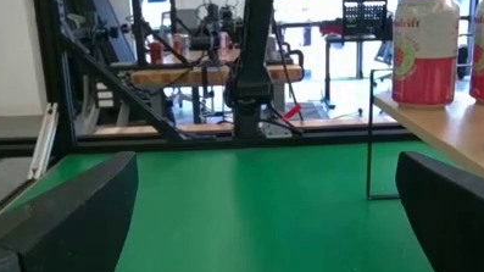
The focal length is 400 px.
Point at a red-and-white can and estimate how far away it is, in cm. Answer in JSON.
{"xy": [429, 11], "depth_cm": 41.5}
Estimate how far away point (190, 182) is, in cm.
68.1
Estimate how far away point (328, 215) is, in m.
0.546
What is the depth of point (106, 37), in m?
3.318
